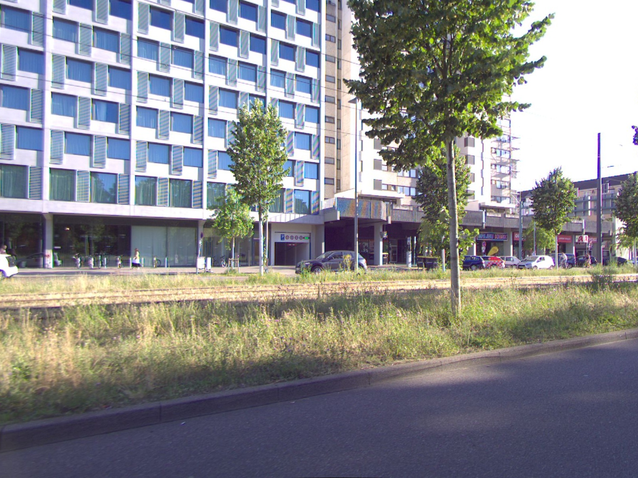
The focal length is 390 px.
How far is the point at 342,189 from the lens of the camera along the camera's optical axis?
170 feet

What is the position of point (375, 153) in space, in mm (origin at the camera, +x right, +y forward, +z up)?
(1124, 7657, 1613)

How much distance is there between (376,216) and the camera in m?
40.1

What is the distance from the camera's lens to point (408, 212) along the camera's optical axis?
44136 millimetres

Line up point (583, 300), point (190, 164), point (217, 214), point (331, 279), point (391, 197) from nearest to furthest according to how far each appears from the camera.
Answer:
point (583, 300)
point (331, 279)
point (217, 214)
point (190, 164)
point (391, 197)

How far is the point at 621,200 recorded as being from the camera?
96.2ft

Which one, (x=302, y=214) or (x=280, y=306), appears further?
(x=302, y=214)

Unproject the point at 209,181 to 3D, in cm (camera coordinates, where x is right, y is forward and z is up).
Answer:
(-993, 3636, 507)

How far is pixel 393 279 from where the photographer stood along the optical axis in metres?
16.7

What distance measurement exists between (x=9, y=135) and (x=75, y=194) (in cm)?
570

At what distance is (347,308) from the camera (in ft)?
25.3

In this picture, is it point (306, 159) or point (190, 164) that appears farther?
point (306, 159)

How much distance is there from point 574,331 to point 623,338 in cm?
89

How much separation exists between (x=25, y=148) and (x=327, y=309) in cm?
3277

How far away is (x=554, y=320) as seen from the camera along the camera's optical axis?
6440 mm

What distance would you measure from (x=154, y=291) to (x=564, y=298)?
34.9 ft

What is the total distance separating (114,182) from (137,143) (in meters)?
3.62

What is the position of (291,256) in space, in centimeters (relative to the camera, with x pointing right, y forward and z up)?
(-323, 4755, -202)

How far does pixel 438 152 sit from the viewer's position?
24.4 ft

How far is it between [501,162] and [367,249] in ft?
119

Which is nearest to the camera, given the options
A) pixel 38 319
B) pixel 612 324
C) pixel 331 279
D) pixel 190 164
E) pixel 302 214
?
pixel 612 324

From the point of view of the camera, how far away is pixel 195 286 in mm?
13290
